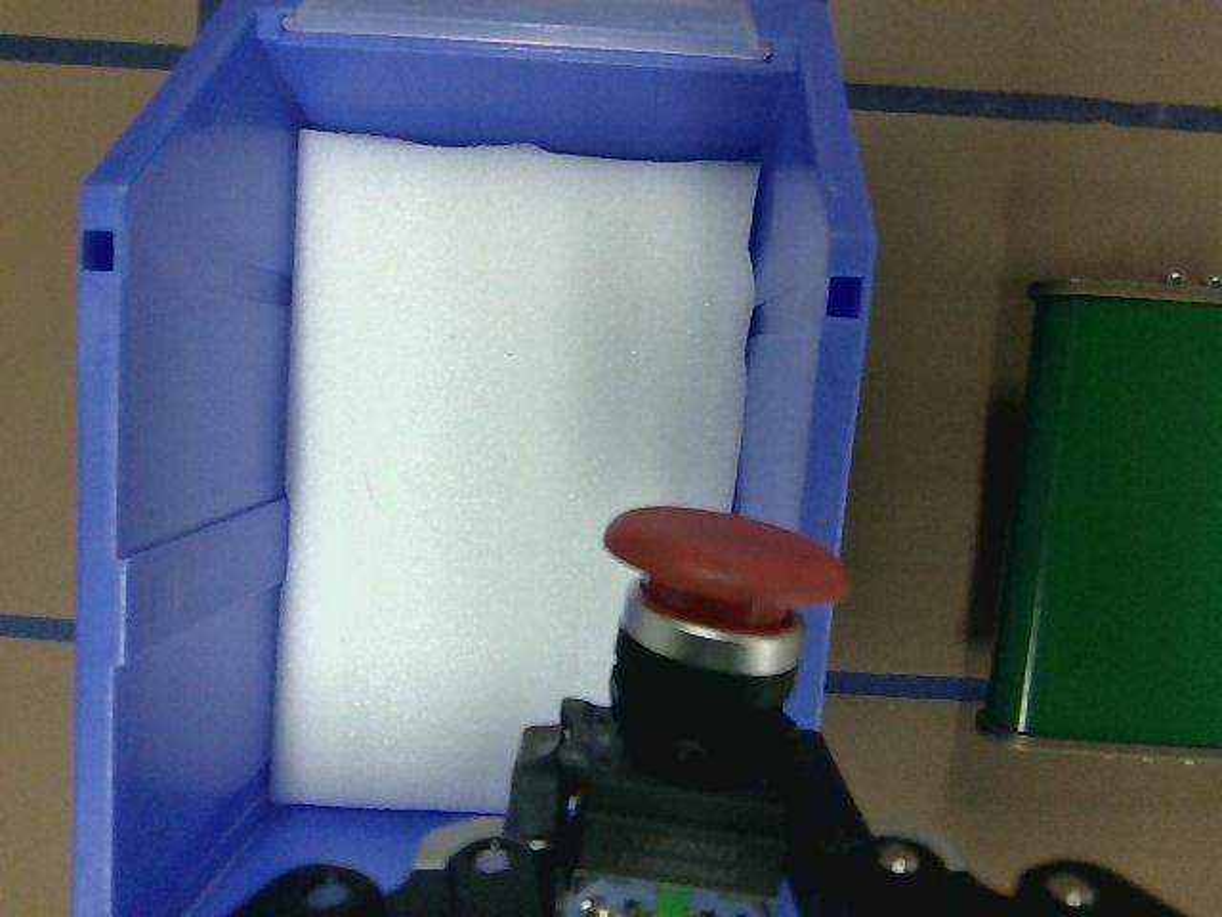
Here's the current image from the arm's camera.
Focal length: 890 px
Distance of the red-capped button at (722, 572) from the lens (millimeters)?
150 mm

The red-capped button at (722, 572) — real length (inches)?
1.7 in

